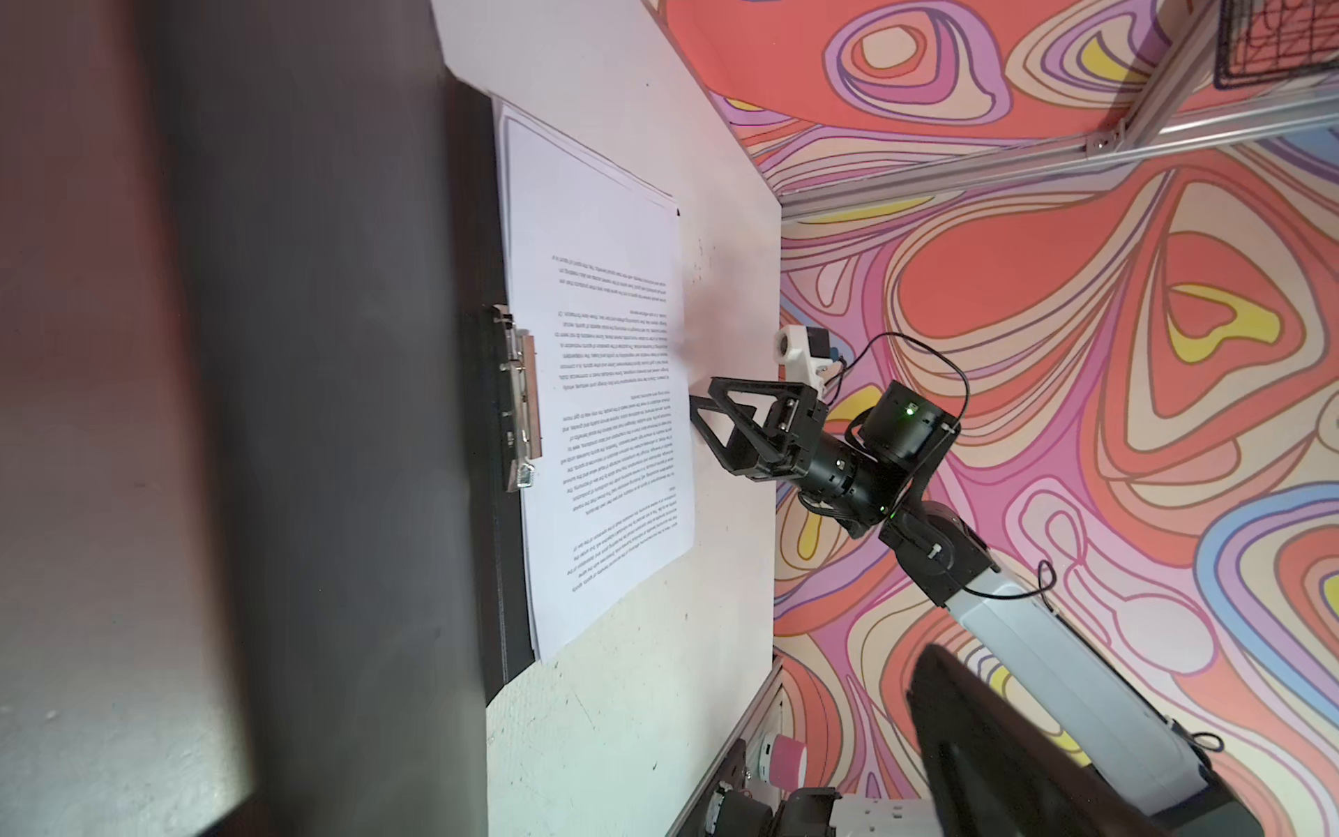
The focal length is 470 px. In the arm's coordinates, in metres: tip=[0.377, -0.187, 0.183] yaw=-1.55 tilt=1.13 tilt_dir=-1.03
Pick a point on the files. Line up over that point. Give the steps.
Files: pixel (600, 398)
Spot straight below the gripper: (263, 559)
Offset right in the picture ≈ 0.199 m
Offset up in the picture ≈ 0.060 m
Picture right, in the arm's axes = (cos(yaw), sin(yaw)) = (cos(-1.55), sin(-1.55)) = (0.021, -1.000)
Picture up, in the arm's axes = (-sin(yaw), cos(yaw)) = (1.000, 0.021)
Move = offset right × picture right + offset up × picture up = 0.199 × (0.021, -1.000) + 0.060 × (1.000, 0.021) = (0.064, -0.198) m
Goal = tip + move = (0.377, -0.187) + (0.064, -0.198) = (0.441, -0.385) m
Distance to move = √(0.064² + (-0.198)²) = 0.208 m
Already lined up (within 0.02 m)? 0.208 ≥ 0.02, so no
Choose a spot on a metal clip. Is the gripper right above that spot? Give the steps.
Metal clip: pixel (522, 405)
Spot straight below the gripper: (263, 559)
Offset right in the picture ≈ 0.120 m
Offset up in the picture ≈ 0.055 m
Picture right, in the arm's axes = (cos(yaw), sin(yaw)) = (cos(-1.55), sin(-1.55)) = (0.021, -1.000)
Picture up, in the arm's axes = (-sin(yaw), cos(yaw)) = (1.000, 0.021)
Move = offset right × picture right + offset up × picture up = 0.120 × (0.021, -1.000) + 0.055 × (1.000, 0.021) = (0.058, -0.119) m
Goal = tip + move = (0.377, -0.187) + (0.058, -0.119) = (0.435, -0.306) m
Distance to move = √(0.058² + (-0.119)²) = 0.132 m
Lined up (within 0.02 m)? 0.132 ≥ 0.02, so no
